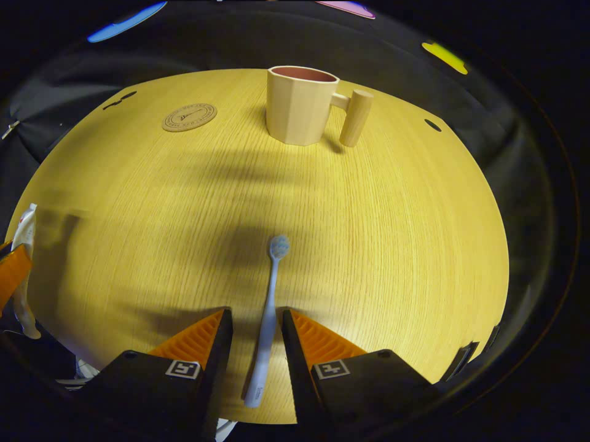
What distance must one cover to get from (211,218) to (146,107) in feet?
1.186

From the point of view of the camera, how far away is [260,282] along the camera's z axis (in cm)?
15.0

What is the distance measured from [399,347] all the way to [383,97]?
0.564 meters

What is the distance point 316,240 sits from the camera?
0.173m

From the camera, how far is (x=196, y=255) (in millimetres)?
151

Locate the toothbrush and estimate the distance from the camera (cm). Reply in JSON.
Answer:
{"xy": [269, 307], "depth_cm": 13.9}

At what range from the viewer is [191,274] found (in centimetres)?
14.2

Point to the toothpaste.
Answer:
(23,230)

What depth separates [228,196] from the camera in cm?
18.1

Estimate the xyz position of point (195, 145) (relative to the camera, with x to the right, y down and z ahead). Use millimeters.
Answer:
(-121, -110, 208)

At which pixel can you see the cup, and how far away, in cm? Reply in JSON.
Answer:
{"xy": [300, 104], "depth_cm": 17.0}

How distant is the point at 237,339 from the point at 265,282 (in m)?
0.060

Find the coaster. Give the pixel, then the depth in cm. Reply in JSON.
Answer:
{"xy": [189, 116], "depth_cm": 23.3}

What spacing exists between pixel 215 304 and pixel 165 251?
0.235 ft

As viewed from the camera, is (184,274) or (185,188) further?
(185,188)

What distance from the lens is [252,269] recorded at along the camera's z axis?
0.153m

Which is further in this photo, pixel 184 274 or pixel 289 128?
pixel 289 128

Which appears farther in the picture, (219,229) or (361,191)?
(361,191)

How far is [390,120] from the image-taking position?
0.308 meters

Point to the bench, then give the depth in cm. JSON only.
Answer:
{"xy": [385, 245], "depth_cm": 18.1}

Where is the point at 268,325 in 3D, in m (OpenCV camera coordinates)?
(-0.016, 0.090, 0.131)

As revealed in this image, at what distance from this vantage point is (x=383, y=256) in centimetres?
17.6
